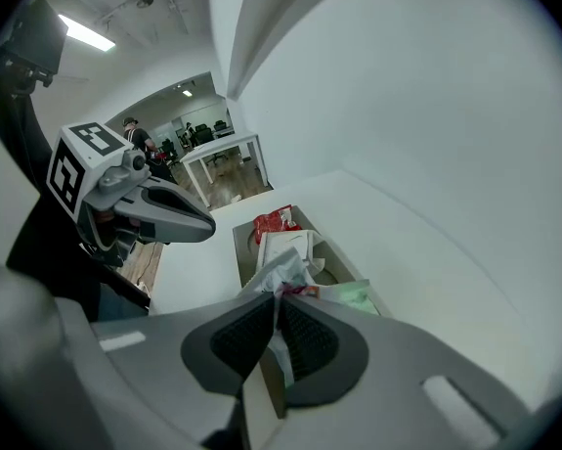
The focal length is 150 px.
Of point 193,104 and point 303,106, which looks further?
point 193,104

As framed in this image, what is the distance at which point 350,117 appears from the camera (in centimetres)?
34.9

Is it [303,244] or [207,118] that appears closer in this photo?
[303,244]

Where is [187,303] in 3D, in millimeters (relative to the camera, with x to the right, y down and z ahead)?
(-169, 143, 224)

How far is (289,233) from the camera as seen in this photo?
18.2 centimetres

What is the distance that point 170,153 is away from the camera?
13.800ft

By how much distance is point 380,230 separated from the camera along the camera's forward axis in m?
0.26

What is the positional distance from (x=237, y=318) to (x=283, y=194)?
387 mm

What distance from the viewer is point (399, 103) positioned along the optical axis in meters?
0.20

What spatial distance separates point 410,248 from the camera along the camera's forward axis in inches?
8.61

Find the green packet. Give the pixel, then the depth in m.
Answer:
(359, 294), 0.121 m

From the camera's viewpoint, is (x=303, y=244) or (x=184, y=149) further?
(x=184, y=149)

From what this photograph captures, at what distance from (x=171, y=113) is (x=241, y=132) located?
138.66 inches

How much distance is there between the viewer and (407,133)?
0.22 meters

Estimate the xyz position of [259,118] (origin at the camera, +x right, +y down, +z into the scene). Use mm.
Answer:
(-223, -1094, 1315)

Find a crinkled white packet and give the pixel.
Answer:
(285, 266)

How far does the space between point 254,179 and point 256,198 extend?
86.23 inches

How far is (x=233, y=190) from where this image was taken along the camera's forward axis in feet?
7.69

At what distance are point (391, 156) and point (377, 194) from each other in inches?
4.09
